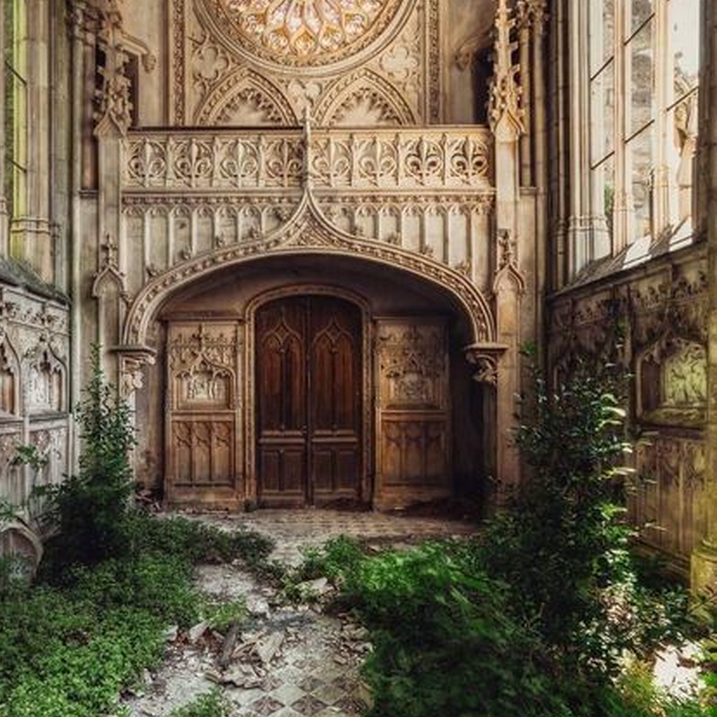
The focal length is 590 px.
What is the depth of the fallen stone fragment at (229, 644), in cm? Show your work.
Endpoints: (237, 623), (220, 670)
Real size ≈ 39.7 cm
Size in pixels = √((237 − 220)² + (670 − 623)²) = 50 px
Distance = focal length × real size / size in pixels = 590 × 39.7 / 50 = 468.5 cm
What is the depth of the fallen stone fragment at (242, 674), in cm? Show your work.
Endpoints: (221, 673), (263, 679)
Real size ≈ 30.8 cm
Size in pixels = √((263 − 221)² + (679 − 673)²) = 42 px
Distance = focal length × real size / size in pixels = 590 × 30.8 / 42 = 432.7 cm
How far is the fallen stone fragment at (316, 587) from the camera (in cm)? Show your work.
Endpoints: (300, 592), (330, 585)
Real size ≈ 31.2 cm
Size in pixels = √((330 − 300)² + (592 − 585)²) = 31 px
Distance = focal length × real size / size in pixels = 590 × 31.2 / 31 = 593.8 cm
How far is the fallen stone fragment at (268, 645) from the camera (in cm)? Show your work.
Endpoints: (282, 631), (259, 660)
Real size ≈ 29.1 cm
Size in pixels = √((282 − 259)² + (660 − 631)²) = 37 px
Distance = focal length × real size / size in pixels = 590 × 29.1 / 37 = 464.0 cm
